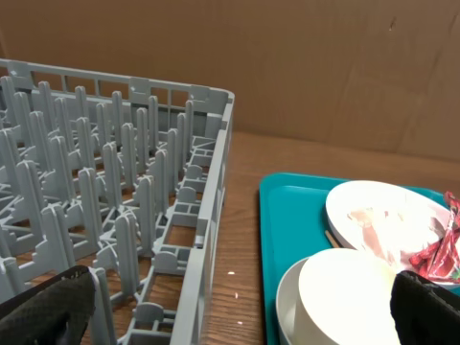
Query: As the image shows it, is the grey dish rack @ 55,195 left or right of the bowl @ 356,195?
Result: left
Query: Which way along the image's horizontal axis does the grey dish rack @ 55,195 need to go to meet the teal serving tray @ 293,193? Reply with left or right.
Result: right
